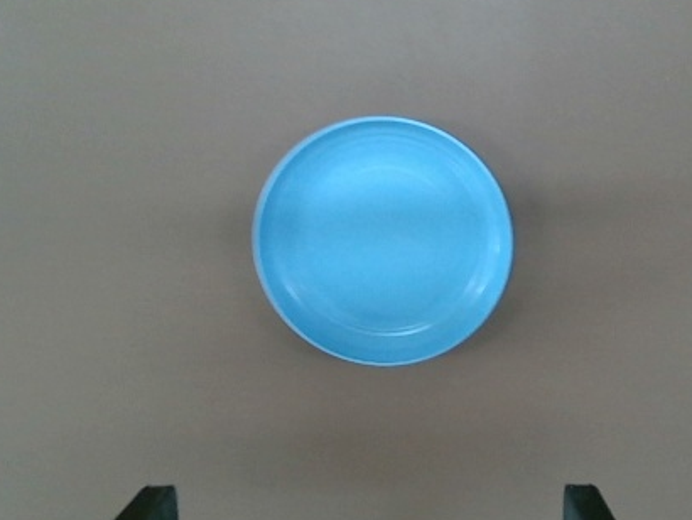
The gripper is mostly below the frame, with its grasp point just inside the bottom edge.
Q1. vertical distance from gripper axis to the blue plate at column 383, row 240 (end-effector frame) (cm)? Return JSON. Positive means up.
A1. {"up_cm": 4.0}

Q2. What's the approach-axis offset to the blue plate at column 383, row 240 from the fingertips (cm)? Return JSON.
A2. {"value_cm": 35.9}

